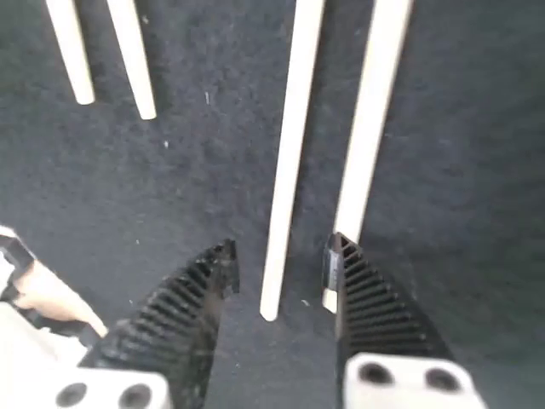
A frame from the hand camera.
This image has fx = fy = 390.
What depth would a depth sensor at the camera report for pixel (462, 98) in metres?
0.104m

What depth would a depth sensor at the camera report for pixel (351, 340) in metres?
0.087m

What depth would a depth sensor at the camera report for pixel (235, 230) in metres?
0.141m

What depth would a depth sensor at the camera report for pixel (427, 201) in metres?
0.122m

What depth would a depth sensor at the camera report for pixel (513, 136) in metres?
0.107m

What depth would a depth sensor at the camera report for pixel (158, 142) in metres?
0.127m

